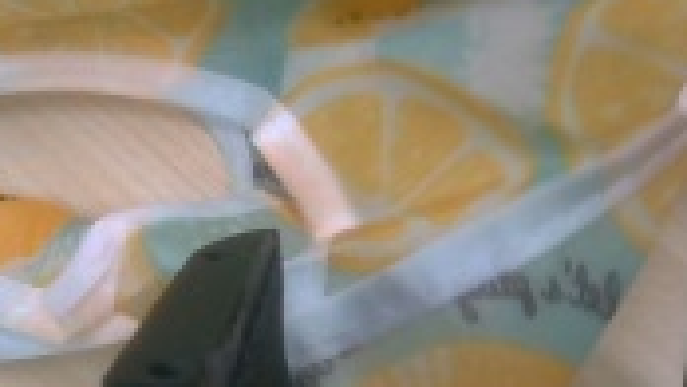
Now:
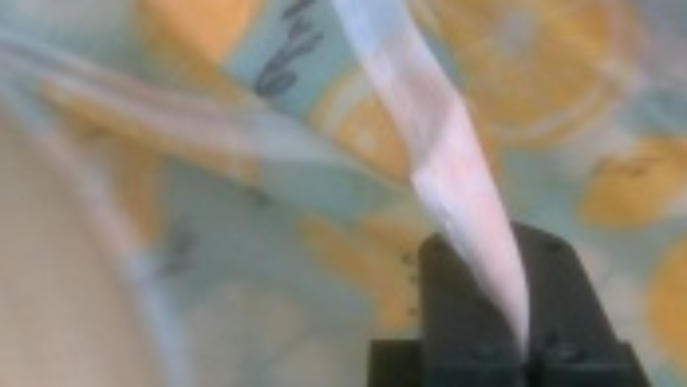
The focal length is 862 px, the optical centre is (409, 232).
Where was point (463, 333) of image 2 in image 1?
on the gripper
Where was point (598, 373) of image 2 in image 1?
on the gripper
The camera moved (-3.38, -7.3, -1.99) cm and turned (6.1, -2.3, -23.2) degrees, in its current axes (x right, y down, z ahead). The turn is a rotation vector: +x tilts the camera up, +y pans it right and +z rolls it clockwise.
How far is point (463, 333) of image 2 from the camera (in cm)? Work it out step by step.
Match in image 1: it moves with the camera, so can't triangulate
Depth: about 8.3 cm
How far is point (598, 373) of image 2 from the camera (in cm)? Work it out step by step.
Match in image 1: it moves with the camera, so can't triangulate
Depth: about 7.7 cm
